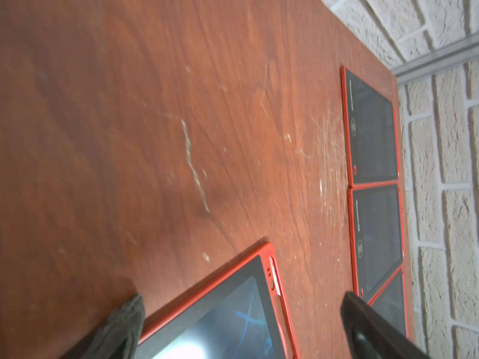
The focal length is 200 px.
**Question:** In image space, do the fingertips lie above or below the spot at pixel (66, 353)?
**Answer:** above

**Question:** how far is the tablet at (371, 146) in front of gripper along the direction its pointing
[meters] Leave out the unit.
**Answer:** 0.229

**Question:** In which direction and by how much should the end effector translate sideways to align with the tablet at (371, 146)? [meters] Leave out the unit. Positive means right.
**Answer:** +0.189

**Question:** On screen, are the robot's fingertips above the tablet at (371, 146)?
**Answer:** no

